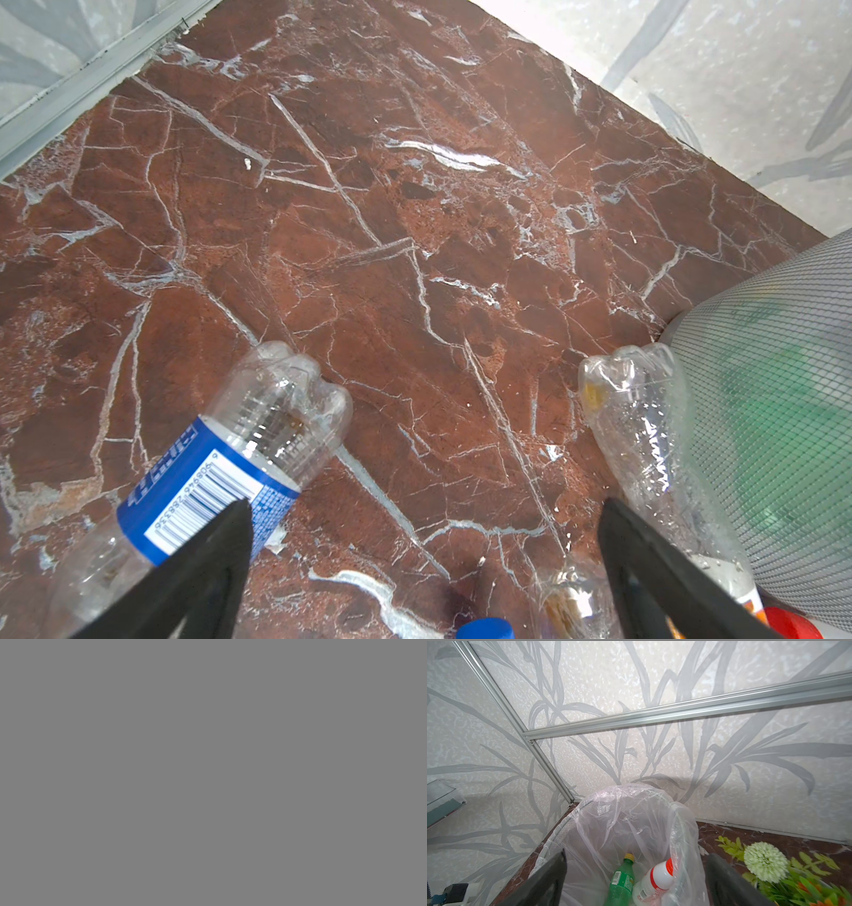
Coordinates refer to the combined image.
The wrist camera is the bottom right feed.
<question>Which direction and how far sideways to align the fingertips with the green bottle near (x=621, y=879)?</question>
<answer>0.030 m to the left</answer>
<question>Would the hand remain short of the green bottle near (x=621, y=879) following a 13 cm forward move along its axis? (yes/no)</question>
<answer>yes</answer>
